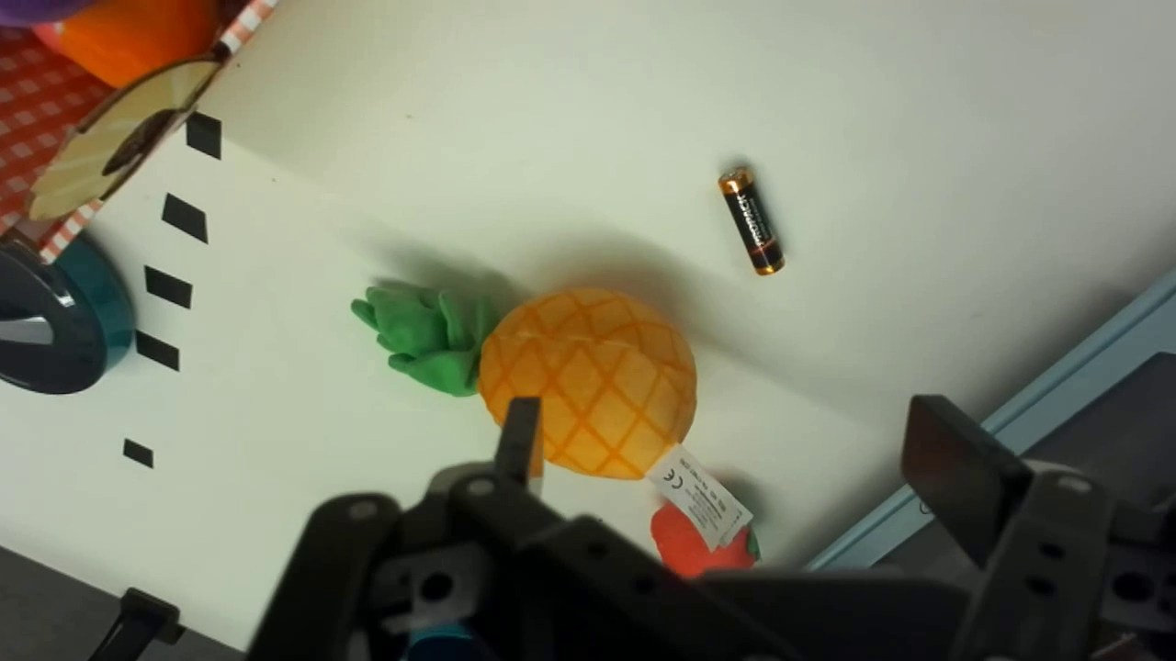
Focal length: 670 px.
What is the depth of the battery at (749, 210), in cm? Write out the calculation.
True size: about 5.1 cm
Edge pixels: (731, 167), (775, 272)
Apparent size = sqrt((775 - 731)^2 + (272 - 167)^2) = 114 px
Depth = focal length * true size / apparent size = 670 * 5.1 / 114 = 30.0 cm
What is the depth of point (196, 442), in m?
0.44
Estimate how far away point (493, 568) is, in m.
0.11
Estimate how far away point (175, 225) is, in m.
0.36
